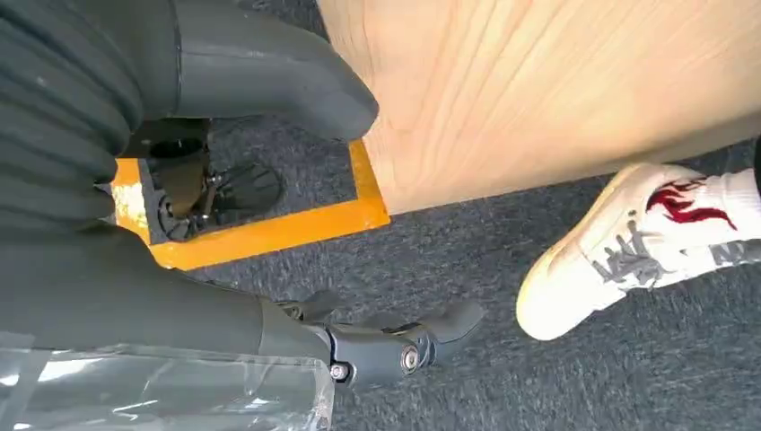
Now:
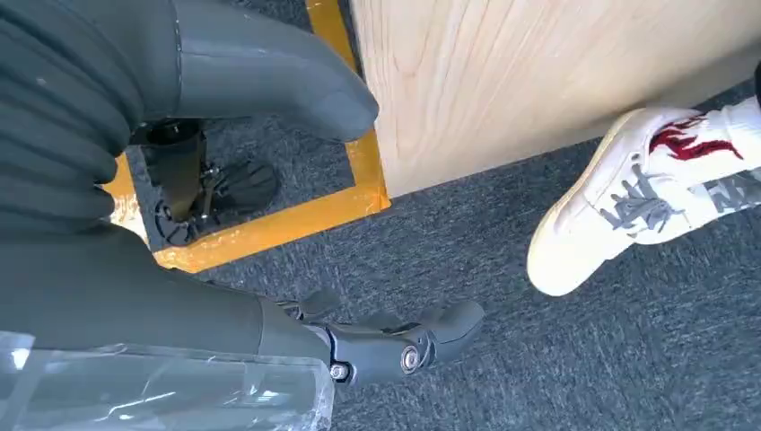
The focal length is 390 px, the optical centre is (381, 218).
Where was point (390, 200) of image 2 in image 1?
[390, 217]
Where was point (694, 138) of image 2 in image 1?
[690, 203]
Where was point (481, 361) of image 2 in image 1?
[463, 385]
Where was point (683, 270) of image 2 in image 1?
[675, 316]
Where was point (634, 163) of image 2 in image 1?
[630, 220]
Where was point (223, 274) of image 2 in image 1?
[218, 273]
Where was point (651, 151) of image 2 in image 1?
[648, 208]
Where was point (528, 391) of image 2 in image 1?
[507, 420]
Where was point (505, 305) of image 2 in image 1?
[493, 333]
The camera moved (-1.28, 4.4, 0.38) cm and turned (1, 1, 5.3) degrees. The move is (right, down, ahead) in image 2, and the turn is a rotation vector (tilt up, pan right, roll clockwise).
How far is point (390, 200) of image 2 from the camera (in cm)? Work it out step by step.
Match in image 1: (390, 217)
Lens distortion: small
With the camera's turn undone = (390, 217) rotated by (-1, -1, -5.3) degrees = (383, 223)
Parallax in y = 223 − 200 = 23 px
Pixels from centre = 223 − 218 = 5 px
Depth = (focal length × move down − pixels from centre × move ahead) / parallax = (390 × 4.4 − 5 × 0.38) / 23 = (1716 − 1.9) / 23 = 1714.1 / 23 = 74.5 cm
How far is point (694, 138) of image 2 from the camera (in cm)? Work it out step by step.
Match in image 1: (690, 203)
Lens distortion: small
With the camera's turn undone = (690, 203) rotated by (-1, -1, -5.3) degrees = (676, 182)
Parallax in y = 182 − 138 = 44 px
Pixels from centre = 182 − 218 = -36 px
Depth = (focal length × move down − pixels from centre × move ahead) / parallax = (390 × 4.4 − (-36) × 0.38) / 44 = (1716 − (-13.68)) / 44 = 1729.68 / 44 = 39.3 cm
